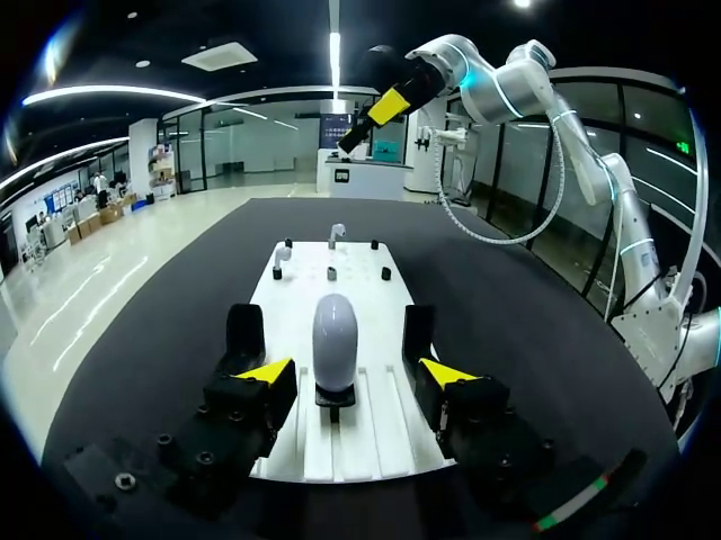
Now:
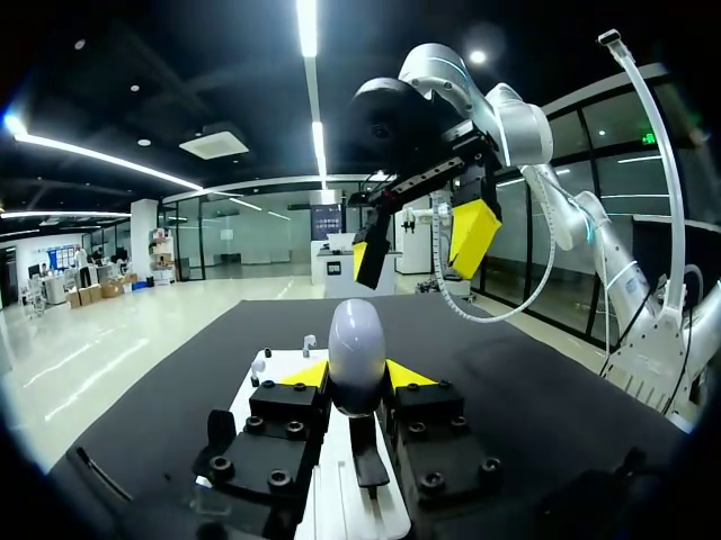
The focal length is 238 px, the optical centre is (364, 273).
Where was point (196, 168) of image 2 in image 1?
[199, 80]
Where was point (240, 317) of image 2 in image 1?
[250, 214]
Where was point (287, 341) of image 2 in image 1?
[308, 234]
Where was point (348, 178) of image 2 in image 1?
[362, 90]
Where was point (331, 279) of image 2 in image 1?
[338, 187]
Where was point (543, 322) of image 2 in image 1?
hidden
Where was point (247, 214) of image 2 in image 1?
[252, 123]
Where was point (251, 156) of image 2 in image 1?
[260, 66]
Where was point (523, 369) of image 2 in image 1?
[548, 295]
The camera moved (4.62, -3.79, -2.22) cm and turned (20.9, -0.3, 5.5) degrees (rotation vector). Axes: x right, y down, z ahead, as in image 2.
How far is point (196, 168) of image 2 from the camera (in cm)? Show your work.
Same point in image 1: (199, 80)
Lens distortion: too large to triangulate
Estimated depth ≈ 330.4 cm
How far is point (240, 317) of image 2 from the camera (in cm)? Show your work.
Same point in image 1: (250, 214)
Lens distortion: too large to triangulate
Estimated depth ≈ 54.1 cm
